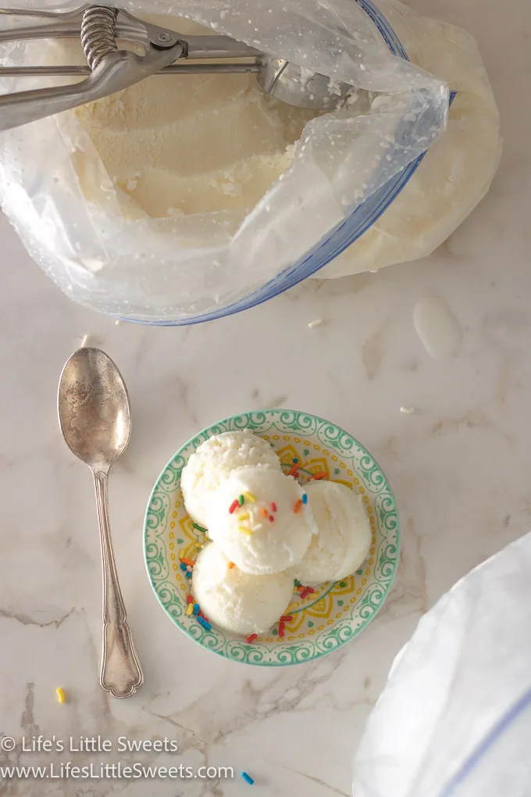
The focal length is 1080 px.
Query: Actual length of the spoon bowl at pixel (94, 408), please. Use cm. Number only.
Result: 5.7
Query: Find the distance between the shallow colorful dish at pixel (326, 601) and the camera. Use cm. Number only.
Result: 48.7
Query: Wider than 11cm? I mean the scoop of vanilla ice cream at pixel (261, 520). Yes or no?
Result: no
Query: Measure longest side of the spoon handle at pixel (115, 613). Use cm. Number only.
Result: 10.3
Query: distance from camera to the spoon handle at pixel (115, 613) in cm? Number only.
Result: 49.4
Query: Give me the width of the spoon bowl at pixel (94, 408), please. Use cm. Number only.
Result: 3.2
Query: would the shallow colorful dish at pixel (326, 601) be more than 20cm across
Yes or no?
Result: no
